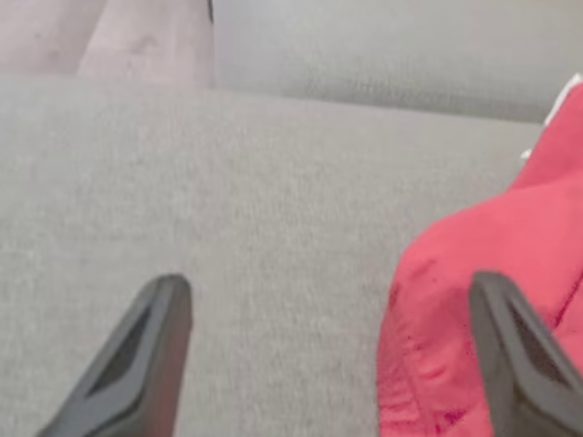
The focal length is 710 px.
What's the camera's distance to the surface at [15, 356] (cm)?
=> Depth: 21.6 centimetres.
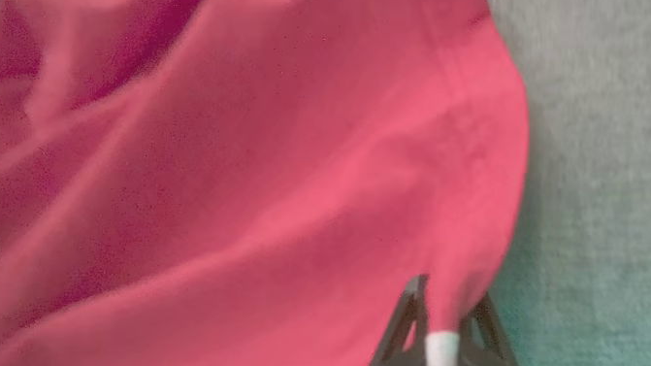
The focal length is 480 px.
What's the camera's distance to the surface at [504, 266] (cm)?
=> Depth: 10.4 centimetres.
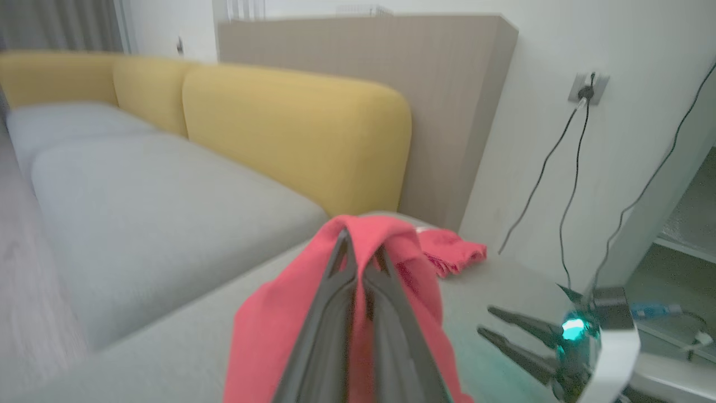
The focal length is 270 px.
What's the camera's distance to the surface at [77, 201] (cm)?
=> Depth: 69.0 centimetres.
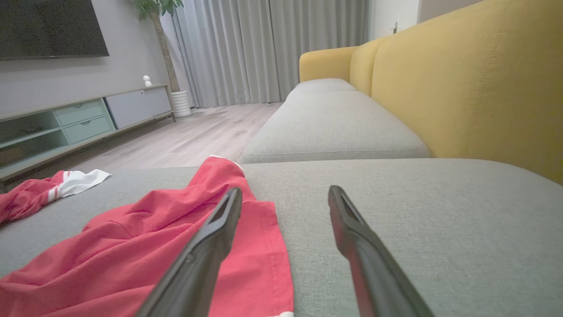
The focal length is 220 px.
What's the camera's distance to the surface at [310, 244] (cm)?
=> Depth: 24.0 centimetres.
